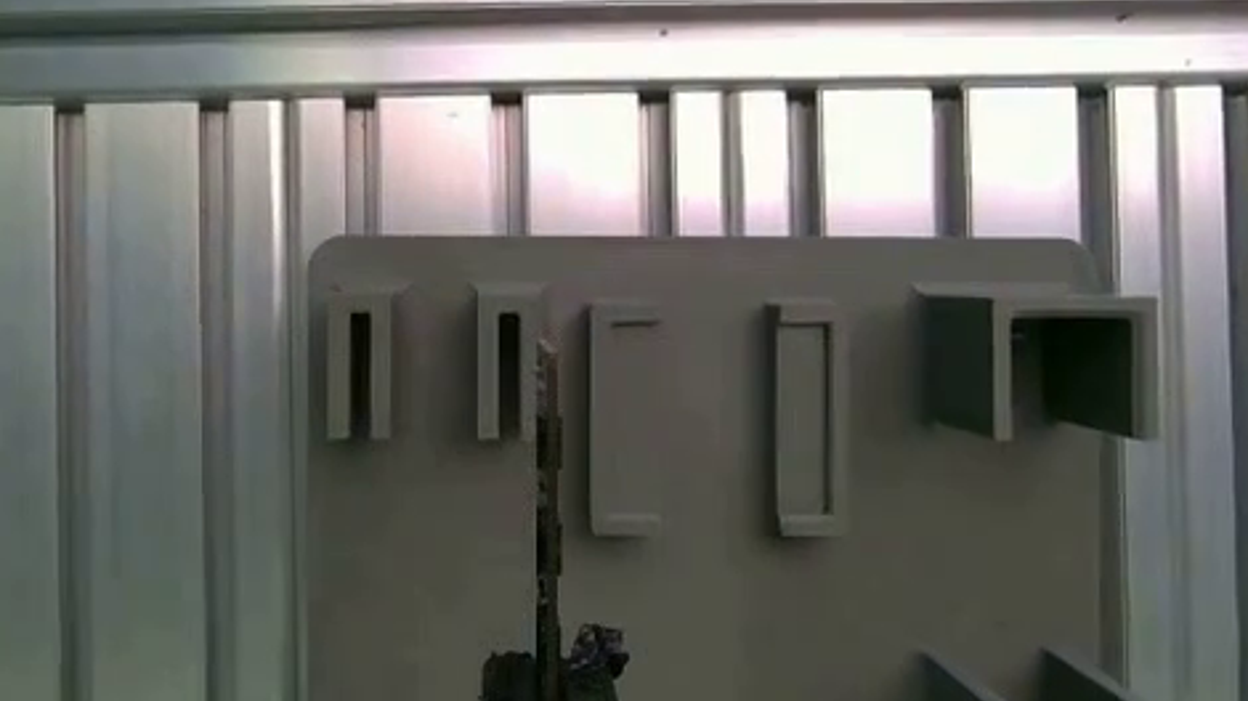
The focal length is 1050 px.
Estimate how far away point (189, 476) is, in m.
0.28
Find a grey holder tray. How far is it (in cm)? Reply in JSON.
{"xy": [840, 519], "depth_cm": 26.2}
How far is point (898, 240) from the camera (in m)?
0.28
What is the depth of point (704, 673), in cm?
27.4
